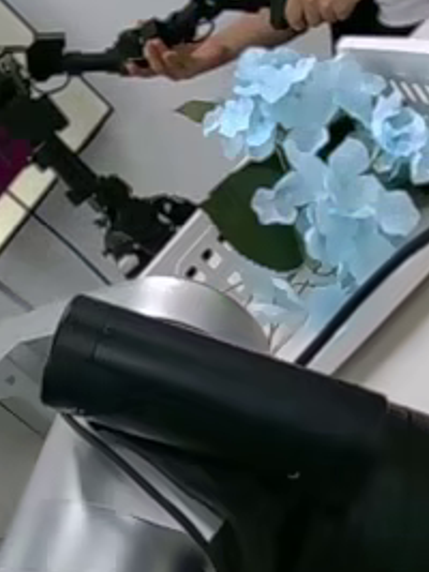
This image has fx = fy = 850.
[INFO] the spot at pixel 140,429 z-depth: 239 mm
[INFO] the spot at pixel 140,307 to the spot at pixel 397,553 dist: 119 mm
[INFO] the spot at pixel 7,161 range from camera: 2159 mm
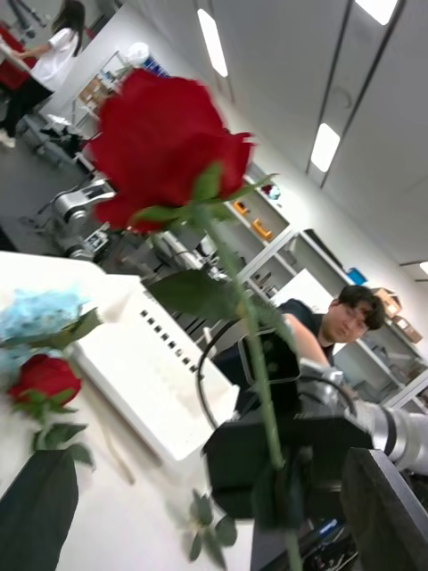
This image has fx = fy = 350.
[INFO] the spot at pixel 283,16 z-depth: 3003 mm
[INFO] the spot at pixel 93,1 to the spot at pixel 349,543 dist: 7468 mm
[INFO] the spot at pixel 20,192 range from camera: 3212 mm
